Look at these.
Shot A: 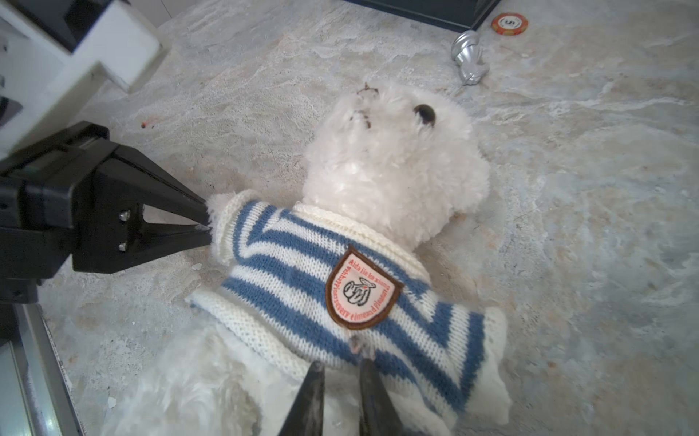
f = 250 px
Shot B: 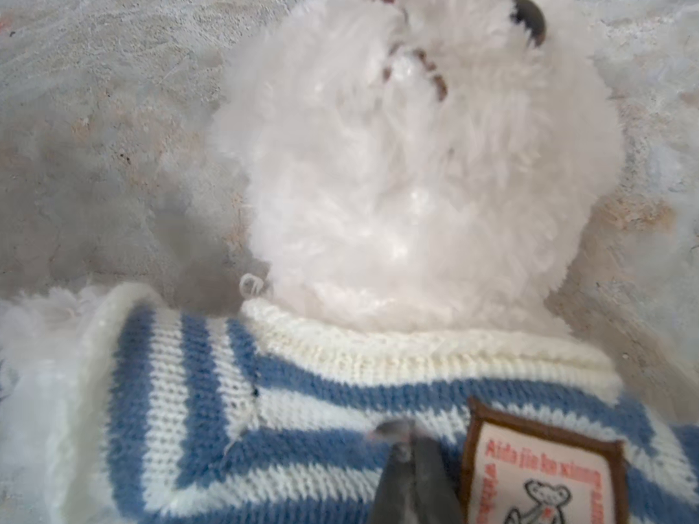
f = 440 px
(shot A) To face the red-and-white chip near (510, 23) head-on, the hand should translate 21.7 cm to the right and 16.9 cm up.
